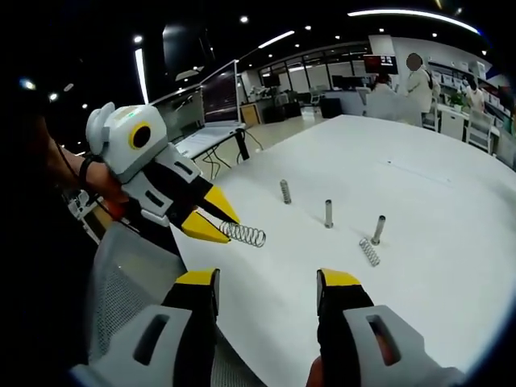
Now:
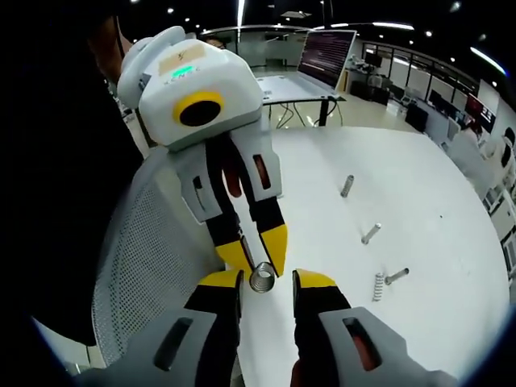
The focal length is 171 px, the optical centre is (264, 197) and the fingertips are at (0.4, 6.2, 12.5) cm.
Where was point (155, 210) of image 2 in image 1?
[120, 284]
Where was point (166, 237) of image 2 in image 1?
[135, 302]
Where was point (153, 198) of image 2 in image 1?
[116, 277]
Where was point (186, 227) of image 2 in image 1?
[148, 289]
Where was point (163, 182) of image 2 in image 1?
[120, 260]
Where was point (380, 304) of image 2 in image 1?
[383, 263]
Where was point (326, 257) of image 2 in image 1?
[299, 257]
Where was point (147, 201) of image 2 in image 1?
[112, 280]
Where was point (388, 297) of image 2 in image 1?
[383, 253]
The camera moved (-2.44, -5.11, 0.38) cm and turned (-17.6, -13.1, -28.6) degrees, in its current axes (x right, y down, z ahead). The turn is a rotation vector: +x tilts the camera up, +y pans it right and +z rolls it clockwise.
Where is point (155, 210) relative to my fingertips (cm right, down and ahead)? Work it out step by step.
Match in image 1: (120, 284)
Lens distortion: too large to triangulate
Depth by eye ≈ 22.4 cm
Right of the camera ≈ -16.8 cm
Down from the camera ≈ 2.0 cm
Offset = (right, down, depth) - fingertips = (-16.8, 2.0, 22.4) - (0.4, 6.2, 12.5) = (-17.2, -4.2, 9.9) cm
Would the fingertips close on that exact spot? no
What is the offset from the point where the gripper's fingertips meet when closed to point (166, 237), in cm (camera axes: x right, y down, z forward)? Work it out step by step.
Match in image 1: (135, 302)
Lens distortion: too large to triangulate
Depth by eye ≈ 23.4 cm
Right of the camera ≈ -15.5 cm
Down from the camera ≈ 6.4 cm
Offset = (right, down, depth) - fingertips = (-15.5, 6.4, 23.4) - (0.4, 6.2, 12.5) = (-15.9, 0.2, 10.9) cm
Would the fingertips close on that exact spot? no
